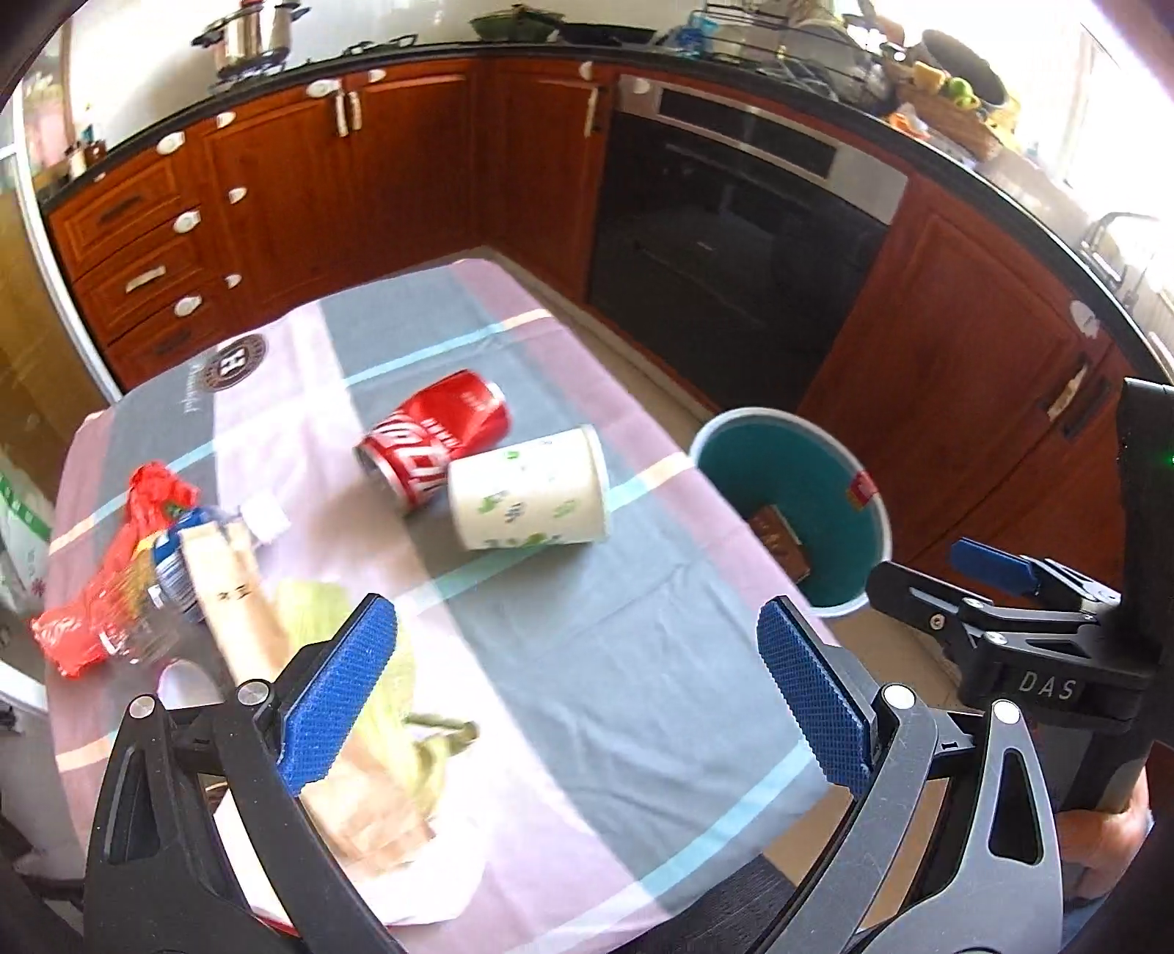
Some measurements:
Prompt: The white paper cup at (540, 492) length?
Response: about 3.3 inches

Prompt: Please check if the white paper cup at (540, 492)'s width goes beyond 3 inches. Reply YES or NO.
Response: NO

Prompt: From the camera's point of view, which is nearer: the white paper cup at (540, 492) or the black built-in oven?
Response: the white paper cup

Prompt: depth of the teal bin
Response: about 19.1 inches

